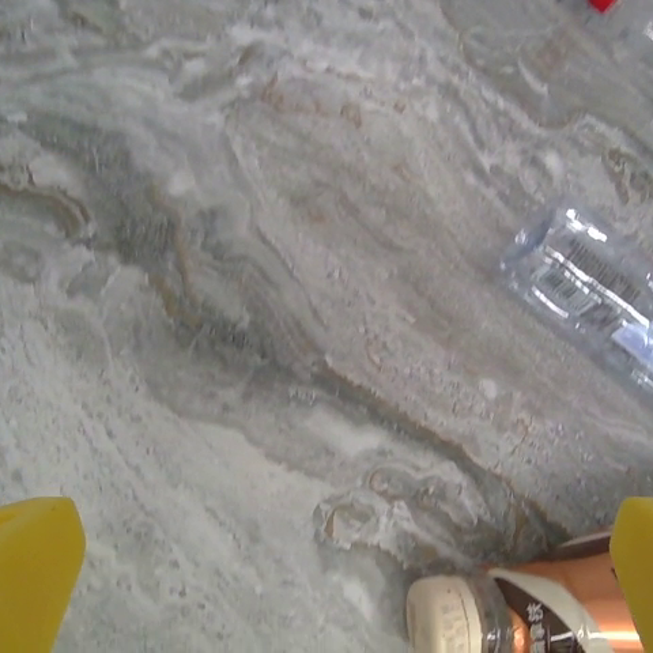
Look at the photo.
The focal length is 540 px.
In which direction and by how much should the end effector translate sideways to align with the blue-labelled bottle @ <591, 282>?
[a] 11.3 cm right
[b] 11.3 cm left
a

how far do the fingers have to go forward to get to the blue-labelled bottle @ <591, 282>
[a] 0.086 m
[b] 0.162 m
b

